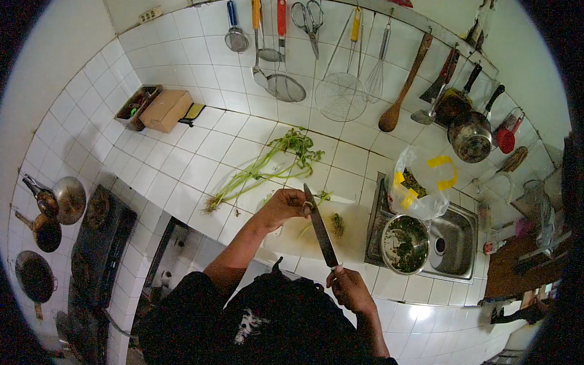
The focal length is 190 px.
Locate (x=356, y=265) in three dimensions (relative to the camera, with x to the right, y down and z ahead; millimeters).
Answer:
(244, 311, 642)

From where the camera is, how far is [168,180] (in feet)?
2.504

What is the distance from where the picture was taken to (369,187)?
766mm

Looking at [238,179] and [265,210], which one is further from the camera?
[238,179]

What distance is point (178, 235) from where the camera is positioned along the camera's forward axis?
4.229 feet

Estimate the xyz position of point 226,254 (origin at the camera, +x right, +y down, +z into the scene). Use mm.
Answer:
(-150, 167, 405)

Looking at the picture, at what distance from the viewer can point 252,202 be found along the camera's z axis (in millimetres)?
737

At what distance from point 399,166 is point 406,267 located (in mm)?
421

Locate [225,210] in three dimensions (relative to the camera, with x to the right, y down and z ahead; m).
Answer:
(-0.261, 0.111, 0.716)

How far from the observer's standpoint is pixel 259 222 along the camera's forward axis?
41.8 centimetres

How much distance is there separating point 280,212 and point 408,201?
404 mm

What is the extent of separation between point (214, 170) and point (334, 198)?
516mm

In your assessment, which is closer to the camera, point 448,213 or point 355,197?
point 355,197

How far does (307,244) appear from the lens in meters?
0.667

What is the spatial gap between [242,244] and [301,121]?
641 mm

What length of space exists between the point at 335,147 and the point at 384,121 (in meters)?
0.267

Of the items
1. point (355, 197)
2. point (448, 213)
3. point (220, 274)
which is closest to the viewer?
point (220, 274)

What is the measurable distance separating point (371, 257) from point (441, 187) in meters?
0.376

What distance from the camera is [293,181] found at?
0.776 m

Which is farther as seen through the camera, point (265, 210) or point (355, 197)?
point (355, 197)

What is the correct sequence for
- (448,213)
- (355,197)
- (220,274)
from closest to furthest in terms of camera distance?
(220,274)
(355,197)
(448,213)

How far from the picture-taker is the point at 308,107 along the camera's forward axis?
2.492ft

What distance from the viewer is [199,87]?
0.857 meters
